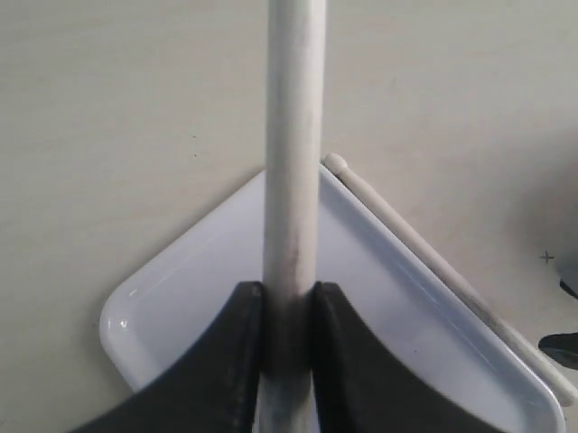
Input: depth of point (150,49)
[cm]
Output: 39 cm
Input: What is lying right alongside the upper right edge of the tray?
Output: A thin pale stick
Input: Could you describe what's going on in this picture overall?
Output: A pale stick runs down the middle of the view, with dark, blurry gripper fingers around its lower part. Below it, a whitish tray with rounded corners sits on a beige surface, with a second pale stick lying alongside it. Part of a grey object and some black shapes show at the right edge.
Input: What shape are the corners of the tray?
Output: Rounded
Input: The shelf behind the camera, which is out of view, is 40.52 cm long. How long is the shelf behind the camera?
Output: The shelf behind the camera is 40.52 cm long.
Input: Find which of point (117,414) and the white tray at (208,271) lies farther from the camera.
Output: The white tray at (208,271)
